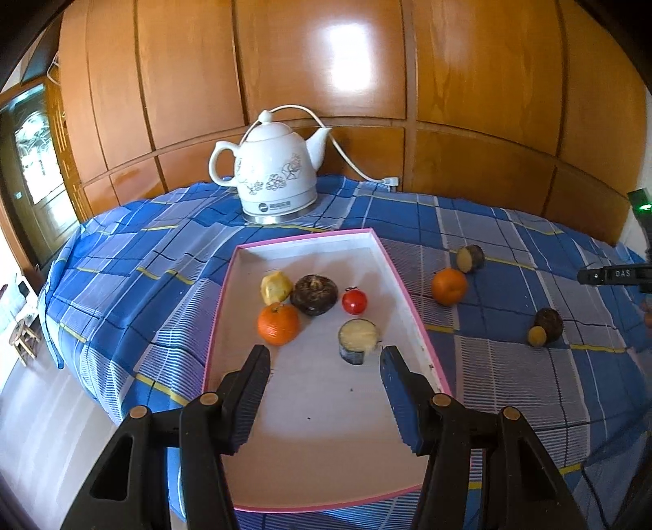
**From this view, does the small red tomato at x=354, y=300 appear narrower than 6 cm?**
yes

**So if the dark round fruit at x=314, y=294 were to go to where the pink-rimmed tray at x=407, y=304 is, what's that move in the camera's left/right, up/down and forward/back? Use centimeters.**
8.9 cm to the right, then 0.8 cm down, then 2.2 cm back

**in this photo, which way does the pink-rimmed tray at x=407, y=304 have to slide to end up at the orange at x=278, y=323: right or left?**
left

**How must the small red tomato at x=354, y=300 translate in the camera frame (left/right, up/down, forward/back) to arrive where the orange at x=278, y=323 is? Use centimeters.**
7.0 cm to the left, then 1.8 cm down, then 2.8 cm back

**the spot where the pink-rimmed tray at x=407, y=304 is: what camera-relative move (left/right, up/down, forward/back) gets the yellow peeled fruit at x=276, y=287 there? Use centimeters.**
12.9 cm to the right, then 1.6 cm down, then 2.8 cm back

